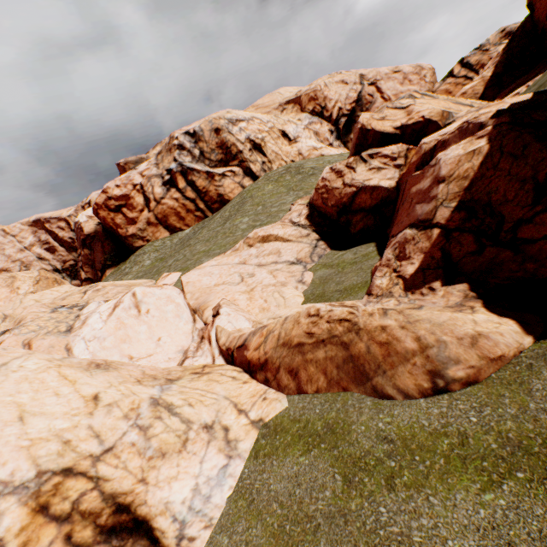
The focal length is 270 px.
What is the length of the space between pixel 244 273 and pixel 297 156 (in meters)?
39.7

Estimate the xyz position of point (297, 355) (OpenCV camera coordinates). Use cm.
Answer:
(65, 219, 725)

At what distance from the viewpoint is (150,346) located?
32.8ft

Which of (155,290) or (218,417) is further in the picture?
(155,290)

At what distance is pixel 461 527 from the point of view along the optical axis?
11.0ft

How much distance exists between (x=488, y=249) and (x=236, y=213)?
86.6ft

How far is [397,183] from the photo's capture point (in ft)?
44.1

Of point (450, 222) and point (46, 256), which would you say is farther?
point (46, 256)

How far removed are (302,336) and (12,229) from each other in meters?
81.5

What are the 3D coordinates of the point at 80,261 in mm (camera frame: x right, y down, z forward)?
(-35124, -2259, 49844)

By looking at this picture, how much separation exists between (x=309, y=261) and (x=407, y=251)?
6.88 metres

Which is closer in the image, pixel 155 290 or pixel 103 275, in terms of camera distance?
pixel 155 290

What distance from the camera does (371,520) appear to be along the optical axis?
12.8 ft

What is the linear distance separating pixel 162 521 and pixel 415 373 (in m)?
5.61

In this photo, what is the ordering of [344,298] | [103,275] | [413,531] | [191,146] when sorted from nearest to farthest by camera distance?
[413,531]
[344,298]
[191,146]
[103,275]

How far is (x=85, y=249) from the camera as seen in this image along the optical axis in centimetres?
4850

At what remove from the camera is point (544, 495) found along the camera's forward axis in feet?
10.5

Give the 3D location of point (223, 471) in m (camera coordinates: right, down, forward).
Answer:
(-1.07, 4.23, 5.85)

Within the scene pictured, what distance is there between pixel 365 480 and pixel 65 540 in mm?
4912

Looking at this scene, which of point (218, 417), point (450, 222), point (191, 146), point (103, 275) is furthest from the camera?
point (103, 275)

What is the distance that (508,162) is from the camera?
7590mm

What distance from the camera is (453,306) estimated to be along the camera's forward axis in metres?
6.32

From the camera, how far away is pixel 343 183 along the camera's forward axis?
15789mm
